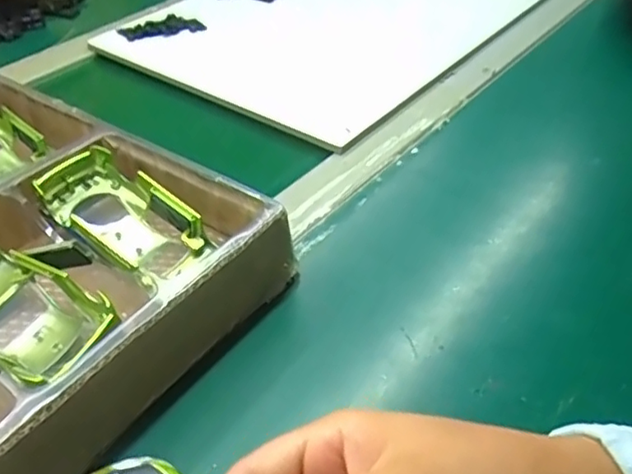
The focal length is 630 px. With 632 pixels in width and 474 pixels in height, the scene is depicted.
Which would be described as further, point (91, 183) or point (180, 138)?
point (180, 138)

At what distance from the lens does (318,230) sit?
0.413m

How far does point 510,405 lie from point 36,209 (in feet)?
0.927

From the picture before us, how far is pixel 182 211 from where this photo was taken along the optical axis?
1.238 ft

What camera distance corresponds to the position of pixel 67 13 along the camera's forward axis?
0.693m

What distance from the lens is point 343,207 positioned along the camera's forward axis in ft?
1.415

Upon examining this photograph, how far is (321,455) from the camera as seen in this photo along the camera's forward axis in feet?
0.665

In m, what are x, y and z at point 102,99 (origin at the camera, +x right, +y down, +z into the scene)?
(-0.218, -0.140, 0.642)

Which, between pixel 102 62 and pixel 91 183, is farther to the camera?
pixel 102 62

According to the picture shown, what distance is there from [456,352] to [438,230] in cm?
10.6

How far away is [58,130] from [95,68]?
0.197 m

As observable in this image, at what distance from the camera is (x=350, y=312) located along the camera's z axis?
36.5cm

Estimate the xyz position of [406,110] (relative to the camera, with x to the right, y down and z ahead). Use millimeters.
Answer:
(77, -107, 530)

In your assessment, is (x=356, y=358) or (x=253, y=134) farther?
(x=253, y=134)

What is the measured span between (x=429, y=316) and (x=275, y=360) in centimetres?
9.2

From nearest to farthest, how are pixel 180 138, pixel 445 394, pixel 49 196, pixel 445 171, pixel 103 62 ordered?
1. pixel 445 394
2. pixel 49 196
3. pixel 445 171
4. pixel 180 138
5. pixel 103 62

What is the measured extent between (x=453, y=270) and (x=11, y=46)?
528 millimetres

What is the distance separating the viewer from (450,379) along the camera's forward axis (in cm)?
32.8

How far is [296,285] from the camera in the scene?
0.379m

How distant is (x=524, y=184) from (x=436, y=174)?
64 mm

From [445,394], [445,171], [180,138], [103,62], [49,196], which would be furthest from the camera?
[103,62]

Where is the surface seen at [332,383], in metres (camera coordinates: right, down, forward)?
(0.009, 0.077, 0.329)

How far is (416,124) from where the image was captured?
0.514 metres
